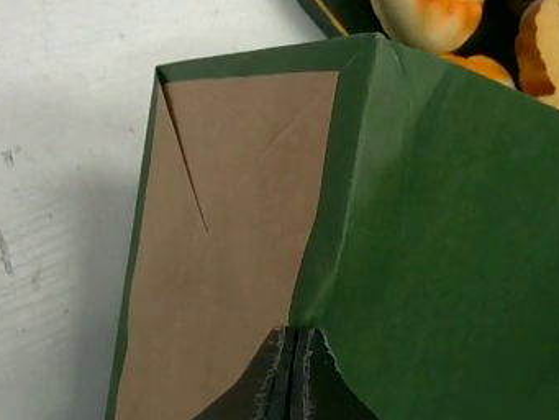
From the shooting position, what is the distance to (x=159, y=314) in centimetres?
21.8

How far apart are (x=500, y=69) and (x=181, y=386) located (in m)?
0.301

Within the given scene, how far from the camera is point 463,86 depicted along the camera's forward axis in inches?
6.57

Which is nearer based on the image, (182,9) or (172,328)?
(172,328)

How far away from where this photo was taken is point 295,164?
159mm

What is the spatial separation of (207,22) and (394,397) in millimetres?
232

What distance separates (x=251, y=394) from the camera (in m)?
0.100

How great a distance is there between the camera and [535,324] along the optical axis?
22.4 cm

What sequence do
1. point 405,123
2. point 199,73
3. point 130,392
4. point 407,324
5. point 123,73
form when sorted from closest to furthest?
point 405,123
point 407,324
point 199,73
point 130,392
point 123,73

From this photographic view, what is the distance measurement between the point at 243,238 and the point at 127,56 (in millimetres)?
181

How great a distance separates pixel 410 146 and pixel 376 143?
0.57 inches

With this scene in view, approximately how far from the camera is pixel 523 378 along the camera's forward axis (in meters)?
0.229

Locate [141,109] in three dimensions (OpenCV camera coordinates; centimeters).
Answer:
(-6.6, -4.9, 31.7)

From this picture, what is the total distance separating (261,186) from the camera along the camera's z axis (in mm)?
169

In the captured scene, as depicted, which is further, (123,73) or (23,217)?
(123,73)

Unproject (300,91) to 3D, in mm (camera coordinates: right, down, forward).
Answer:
(6, -30, 162)

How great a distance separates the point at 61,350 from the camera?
279 mm

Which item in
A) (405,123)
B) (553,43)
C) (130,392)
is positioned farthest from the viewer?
(553,43)

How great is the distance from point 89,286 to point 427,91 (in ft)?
0.616

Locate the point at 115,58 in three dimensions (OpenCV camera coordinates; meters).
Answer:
(-0.078, -0.073, 0.317)

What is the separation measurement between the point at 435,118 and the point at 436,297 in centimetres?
5.4

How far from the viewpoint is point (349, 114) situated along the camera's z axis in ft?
0.486

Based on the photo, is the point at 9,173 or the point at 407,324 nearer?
the point at 407,324
